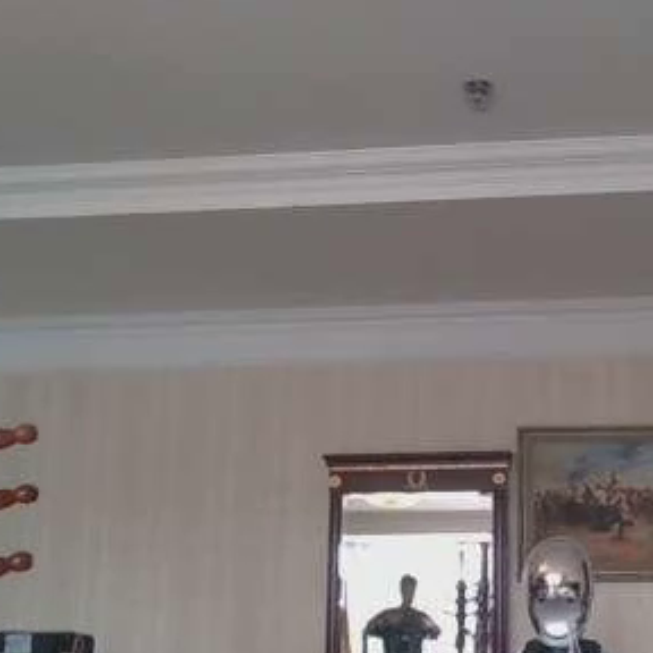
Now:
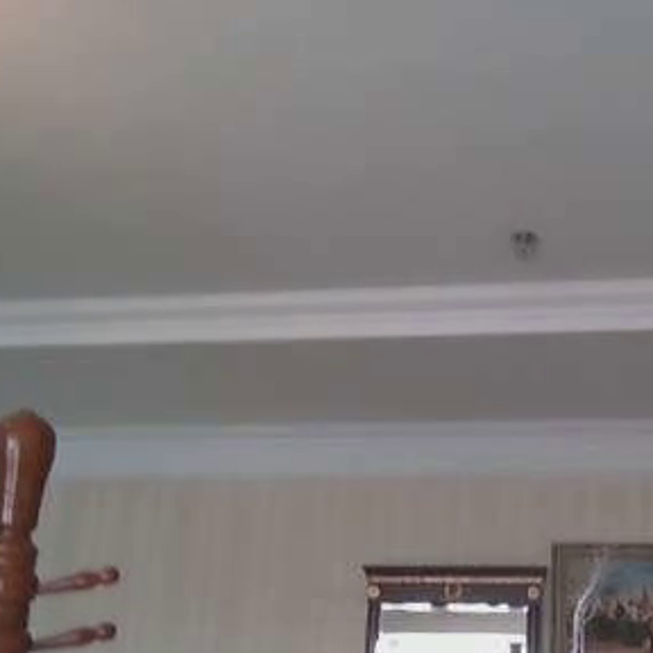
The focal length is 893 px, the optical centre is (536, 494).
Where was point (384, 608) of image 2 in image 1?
[346, 498]
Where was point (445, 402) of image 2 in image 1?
[402, 280]
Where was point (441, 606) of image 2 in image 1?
[405, 495]
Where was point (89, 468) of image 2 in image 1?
[30, 360]
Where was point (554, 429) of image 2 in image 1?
[517, 309]
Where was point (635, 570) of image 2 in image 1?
[603, 453]
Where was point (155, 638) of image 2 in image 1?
[110, 534]
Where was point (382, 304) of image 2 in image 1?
[328, 168]
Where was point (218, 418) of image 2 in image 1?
[163, 303]
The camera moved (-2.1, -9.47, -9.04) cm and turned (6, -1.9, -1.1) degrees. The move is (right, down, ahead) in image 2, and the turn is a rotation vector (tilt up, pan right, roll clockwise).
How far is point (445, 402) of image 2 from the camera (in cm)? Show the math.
Match in image 1: (402, 280)
Lens distortion: small
Corrected for the turn = (402, 280) rotated by (-6, 1.9, 1.1) degrees = (438, 375)
Disparity in y = 375 - 402 = -27 px
Pixels from centre = 375 - 494 = -119 px
Depth = (focal length * move down - pixels from centre * move ahead) / disparity = (893 * (-9.47) - (-119) * (-9.04)) / (-27) = (-8456.71 - 1075.76) / (-27) = -9532.47 / (-27) = 353.1 cm
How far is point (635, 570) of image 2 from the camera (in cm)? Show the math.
Match in image 1: (603, 453)
Lens distortion: small
Corrected for the turn = (603, 453) rotated by (-6, 1.9, 1.1) degrees = (633, 548)
Disparity in y = 548 - 570 = -22 px
Pixels from centre = 548 - 494 = 54 px
Depth = (focal length * move down - pixels from centre * move ahead) / disparity = (893 * (-9.47) - 54 * (-9.04)) / (-22) = (-8456.71 - (-488.16)) / (-22) = -7968.55 / (-22) = 362.2 cm
